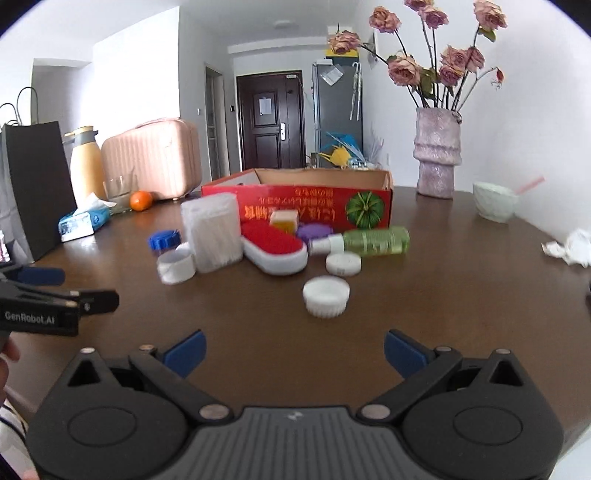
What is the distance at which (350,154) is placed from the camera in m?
2.52

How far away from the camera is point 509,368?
0.06 metres

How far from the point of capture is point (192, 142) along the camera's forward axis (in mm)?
700

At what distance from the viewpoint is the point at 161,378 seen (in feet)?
0.22

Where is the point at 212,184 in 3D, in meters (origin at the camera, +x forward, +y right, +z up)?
(0.475, -0.155, 0.151)

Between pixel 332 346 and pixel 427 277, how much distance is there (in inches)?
5.96

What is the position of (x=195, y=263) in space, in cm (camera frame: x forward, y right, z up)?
(30.6, -11.8, 0.4)

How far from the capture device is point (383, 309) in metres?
0.24

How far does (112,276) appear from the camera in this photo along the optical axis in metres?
0.31

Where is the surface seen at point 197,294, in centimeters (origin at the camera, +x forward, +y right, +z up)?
(27.1, -10.3, -2.9)

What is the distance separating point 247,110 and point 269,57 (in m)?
1.08

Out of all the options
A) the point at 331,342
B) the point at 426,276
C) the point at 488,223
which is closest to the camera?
the point at 331,342

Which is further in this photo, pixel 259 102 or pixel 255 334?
pixel 259 102

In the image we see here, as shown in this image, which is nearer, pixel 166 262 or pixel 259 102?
pixel 166 262

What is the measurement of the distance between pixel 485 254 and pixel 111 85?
375.0 cm

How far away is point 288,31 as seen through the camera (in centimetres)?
302.3

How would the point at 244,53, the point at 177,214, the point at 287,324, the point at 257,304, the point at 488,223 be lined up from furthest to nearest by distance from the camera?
the point at 244,53 > the point at 177,214 > the point at 488,223 > the point at 257,304 > the point at 287,324

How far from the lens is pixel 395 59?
46.4 cm

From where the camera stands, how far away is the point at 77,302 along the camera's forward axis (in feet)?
0.48

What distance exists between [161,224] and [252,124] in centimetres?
455.1

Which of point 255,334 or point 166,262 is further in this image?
point 166,262

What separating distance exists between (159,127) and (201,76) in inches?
122.48

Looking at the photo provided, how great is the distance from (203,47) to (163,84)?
100.7cm
